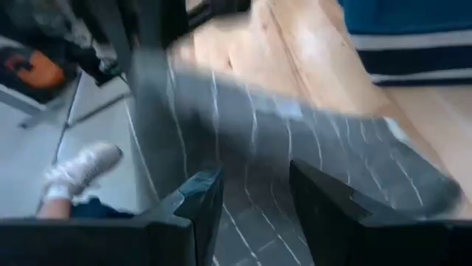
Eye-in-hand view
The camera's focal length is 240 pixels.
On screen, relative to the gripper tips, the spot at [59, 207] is lower.
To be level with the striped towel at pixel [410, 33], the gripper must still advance 16.6 centimeters.
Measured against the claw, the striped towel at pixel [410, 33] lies right.
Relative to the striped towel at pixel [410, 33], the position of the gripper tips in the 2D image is lower.
